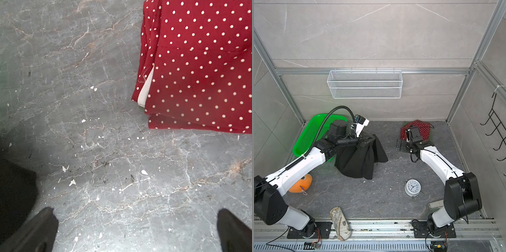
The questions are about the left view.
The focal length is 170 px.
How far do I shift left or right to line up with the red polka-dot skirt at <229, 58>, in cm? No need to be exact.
right 10
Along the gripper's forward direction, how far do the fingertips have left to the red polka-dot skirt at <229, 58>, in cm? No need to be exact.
14
